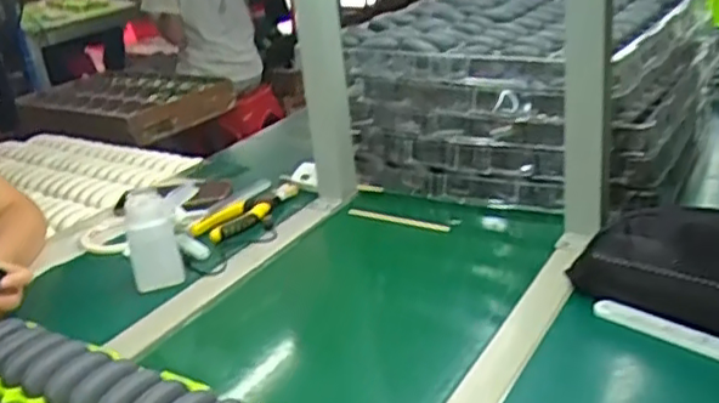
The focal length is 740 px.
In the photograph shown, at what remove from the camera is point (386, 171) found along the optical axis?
1045 mm

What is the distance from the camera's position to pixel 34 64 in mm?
2435

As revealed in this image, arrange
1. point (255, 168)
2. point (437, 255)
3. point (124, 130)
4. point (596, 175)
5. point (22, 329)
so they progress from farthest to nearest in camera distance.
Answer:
point (124, 130), point (255, 168), point (437, 255), point (596, 175), point (22, 329)

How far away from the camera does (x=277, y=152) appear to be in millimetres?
1165

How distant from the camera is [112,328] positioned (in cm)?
106.8

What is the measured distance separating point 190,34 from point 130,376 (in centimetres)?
205.9

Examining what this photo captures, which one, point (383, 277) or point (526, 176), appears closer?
point (526, 176)

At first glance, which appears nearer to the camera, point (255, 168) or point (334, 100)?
point (334, 100)

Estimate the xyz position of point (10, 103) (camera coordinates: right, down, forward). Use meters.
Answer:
(-0.992, -0.278, 2.107)

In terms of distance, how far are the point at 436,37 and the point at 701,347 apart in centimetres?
52.4

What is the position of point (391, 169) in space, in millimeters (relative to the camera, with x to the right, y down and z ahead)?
(45, -45, 1037)

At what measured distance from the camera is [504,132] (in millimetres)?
926

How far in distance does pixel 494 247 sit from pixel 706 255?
0.359 m

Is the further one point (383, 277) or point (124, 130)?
point (124, 130)

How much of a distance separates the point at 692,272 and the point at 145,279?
0.562 metres

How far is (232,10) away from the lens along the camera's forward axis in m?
2.506

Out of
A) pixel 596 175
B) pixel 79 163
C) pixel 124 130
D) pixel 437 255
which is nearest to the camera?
pixel 596 175

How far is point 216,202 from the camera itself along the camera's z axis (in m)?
1.056

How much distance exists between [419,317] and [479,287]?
0.441 ft

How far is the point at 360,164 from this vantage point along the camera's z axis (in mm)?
1065

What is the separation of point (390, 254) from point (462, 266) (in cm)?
10.0

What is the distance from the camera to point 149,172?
126.5cm

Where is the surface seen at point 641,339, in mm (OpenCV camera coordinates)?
(252, 123, 661)
